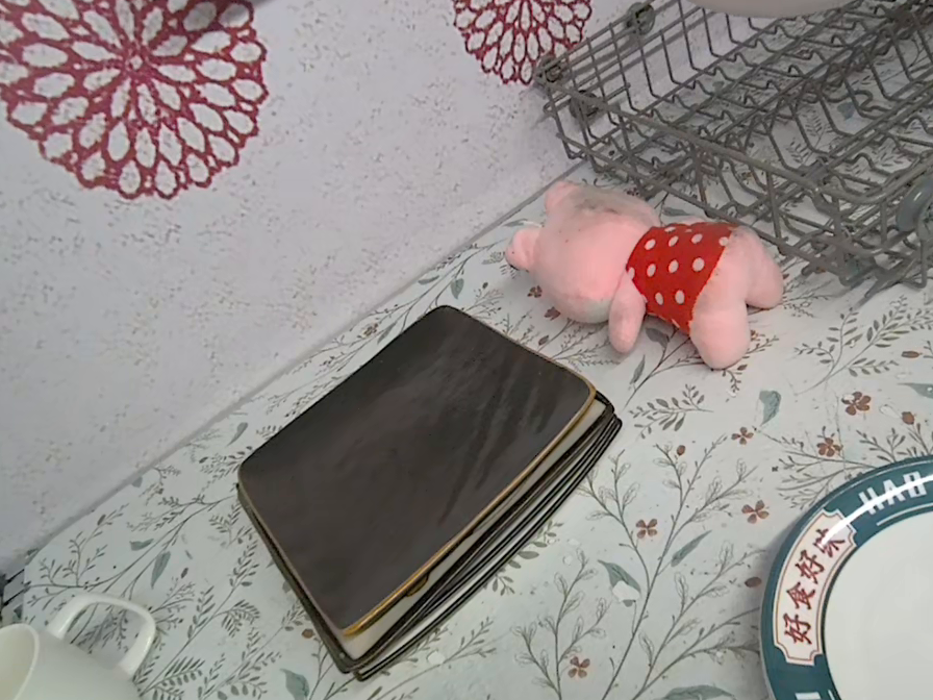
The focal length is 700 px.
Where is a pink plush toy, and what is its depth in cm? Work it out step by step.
Location: (616, 265)
Edges: (622, 353), (659, 220)
Size in the image = sqrt((659 - 622)**2 + (353 - 220)**2) = 138 px
Physical size ~ 9.3 cm
Depth = focal length * physical size / size in the image = 700 * 9.3 / 138 = 47.2 cm
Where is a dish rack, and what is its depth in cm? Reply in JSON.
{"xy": [874, 125], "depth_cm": 59.3}
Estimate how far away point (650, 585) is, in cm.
39.2
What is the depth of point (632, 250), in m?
0.51
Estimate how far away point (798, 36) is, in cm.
76.4
